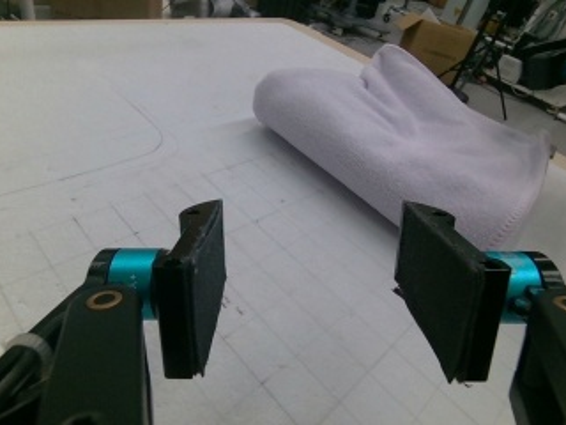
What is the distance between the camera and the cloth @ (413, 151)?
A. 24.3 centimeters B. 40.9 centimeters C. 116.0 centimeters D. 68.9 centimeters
A
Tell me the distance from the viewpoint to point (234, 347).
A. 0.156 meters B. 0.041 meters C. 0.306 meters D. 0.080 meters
A
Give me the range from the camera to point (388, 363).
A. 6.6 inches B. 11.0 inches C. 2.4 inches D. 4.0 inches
A
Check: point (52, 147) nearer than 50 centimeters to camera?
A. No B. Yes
B
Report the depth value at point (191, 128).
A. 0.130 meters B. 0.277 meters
B
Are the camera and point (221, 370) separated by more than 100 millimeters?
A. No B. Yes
B
